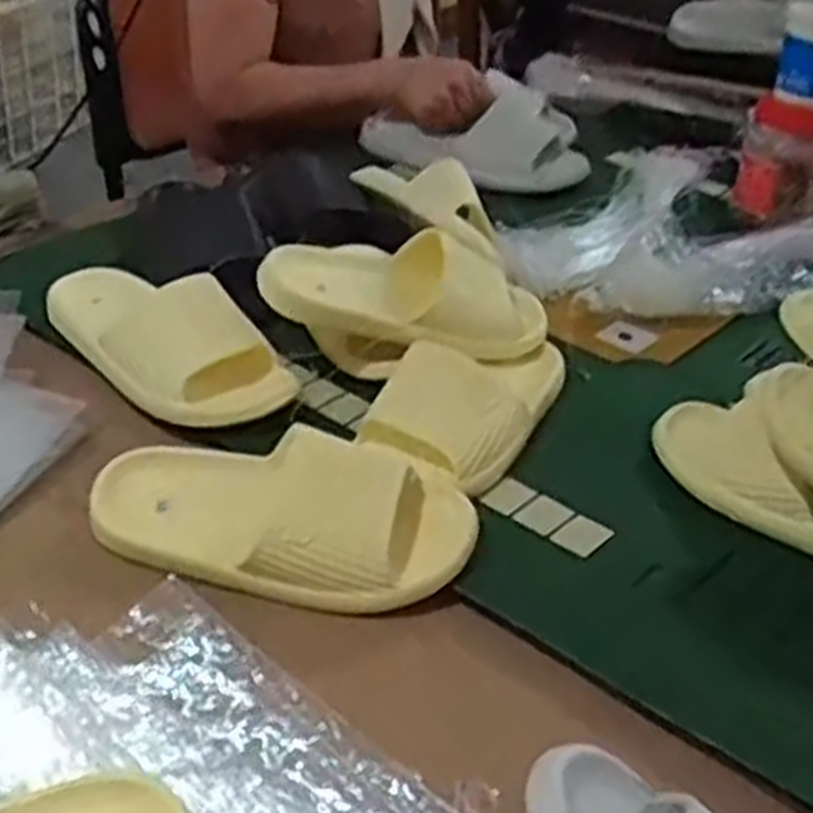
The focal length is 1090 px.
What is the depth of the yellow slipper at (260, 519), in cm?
69.8
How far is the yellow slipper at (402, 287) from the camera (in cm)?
89.2
